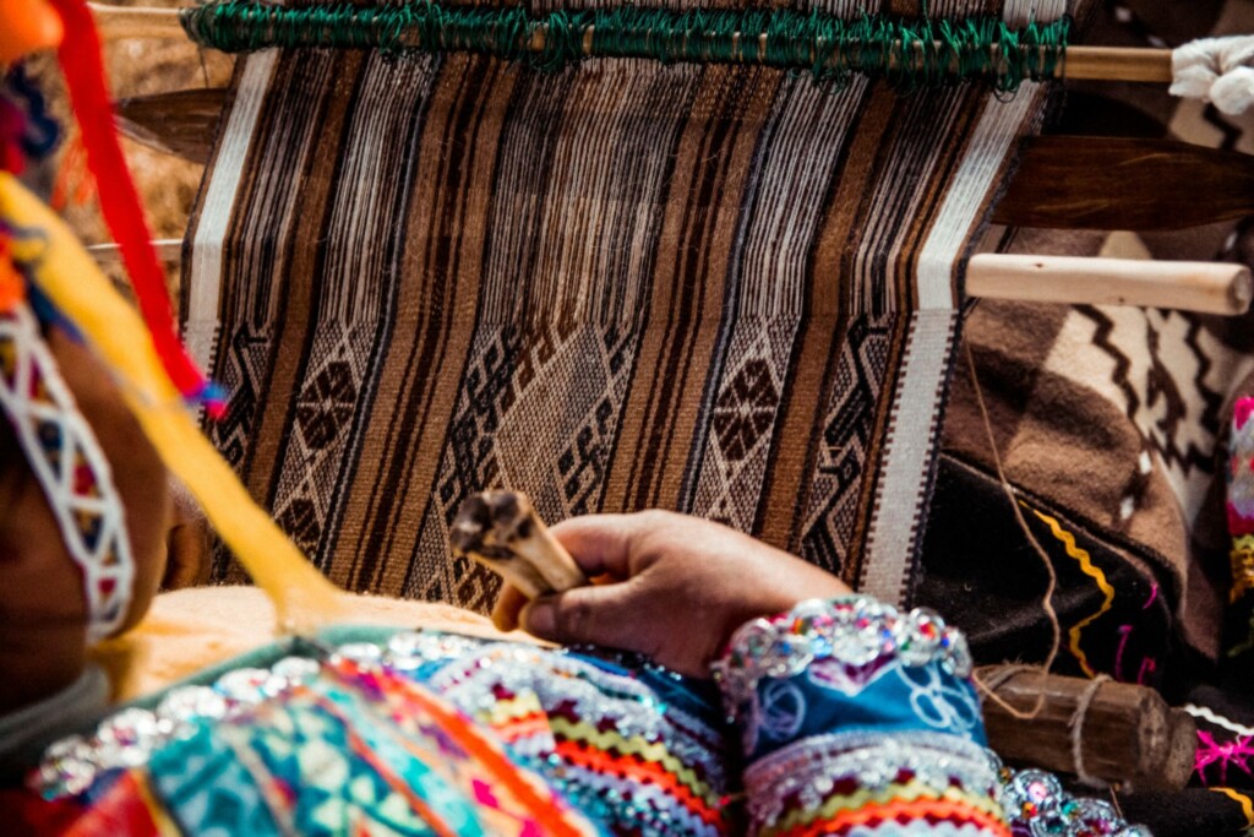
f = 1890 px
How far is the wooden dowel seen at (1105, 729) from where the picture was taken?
Approximately 87.1 cm.
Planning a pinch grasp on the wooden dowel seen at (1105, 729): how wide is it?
Approximately 4.2 cm.
